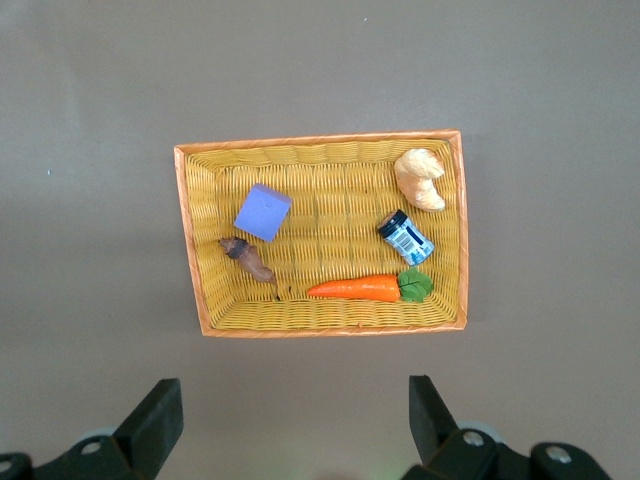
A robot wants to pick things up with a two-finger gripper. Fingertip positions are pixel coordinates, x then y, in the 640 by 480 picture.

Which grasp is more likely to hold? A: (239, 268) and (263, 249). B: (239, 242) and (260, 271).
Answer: A

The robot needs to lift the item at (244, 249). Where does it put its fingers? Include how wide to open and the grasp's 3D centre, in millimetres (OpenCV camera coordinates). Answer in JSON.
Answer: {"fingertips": [[237, 268], [262, 248]], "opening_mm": 50, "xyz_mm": [-107, 25, 578]}

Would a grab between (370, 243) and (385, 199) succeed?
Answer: No

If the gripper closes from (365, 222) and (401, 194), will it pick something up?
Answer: No

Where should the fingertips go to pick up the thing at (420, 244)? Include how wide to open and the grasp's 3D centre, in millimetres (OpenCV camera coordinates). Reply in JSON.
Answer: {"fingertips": [[387, 251], [420, 222]], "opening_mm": 66, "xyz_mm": [123, -7, 585]}

